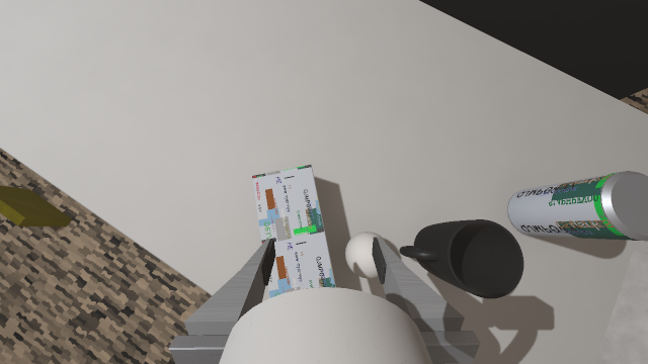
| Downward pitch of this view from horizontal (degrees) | 79 degrees |
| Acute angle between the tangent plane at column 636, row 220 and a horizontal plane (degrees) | 0 degrees |
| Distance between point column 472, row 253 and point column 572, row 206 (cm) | 11.1 cm |
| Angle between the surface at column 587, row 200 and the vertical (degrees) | 0 degrees |
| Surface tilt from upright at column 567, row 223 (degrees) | 0 degrees |
